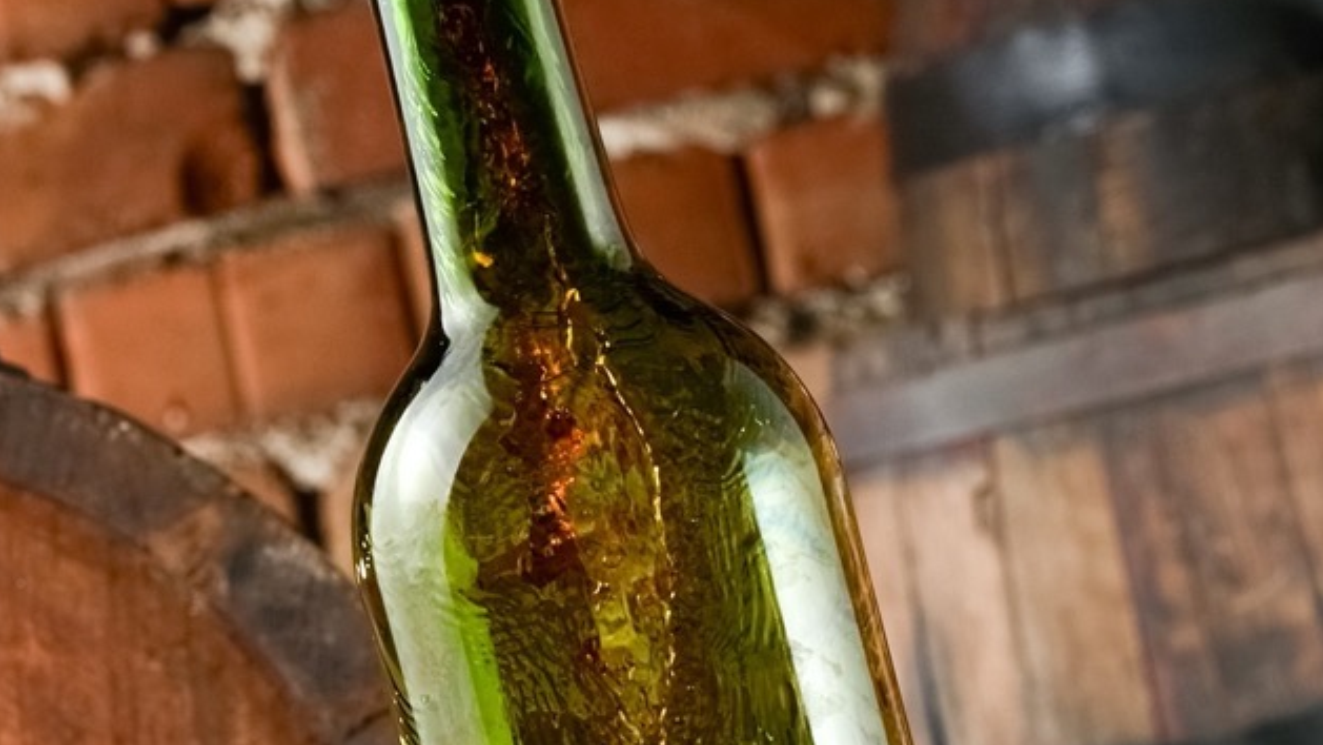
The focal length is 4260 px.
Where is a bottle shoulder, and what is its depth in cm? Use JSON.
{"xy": [594, 400], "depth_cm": 76.7}
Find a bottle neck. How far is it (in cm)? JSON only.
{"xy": [474, 51], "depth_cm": 75.6}
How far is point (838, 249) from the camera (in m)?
1.35
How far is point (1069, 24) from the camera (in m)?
1.14
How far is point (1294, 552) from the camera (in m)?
1.04
